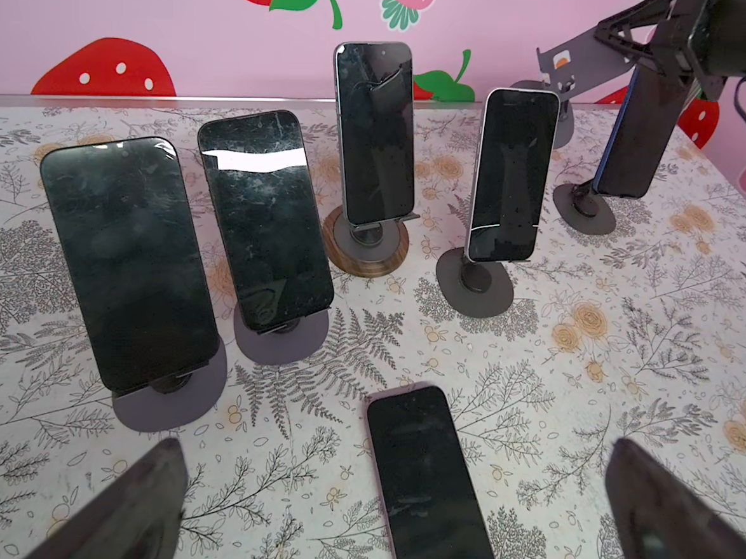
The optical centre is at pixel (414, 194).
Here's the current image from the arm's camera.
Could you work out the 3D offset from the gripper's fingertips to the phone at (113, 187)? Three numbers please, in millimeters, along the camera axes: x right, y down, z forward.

-173, -69, 167

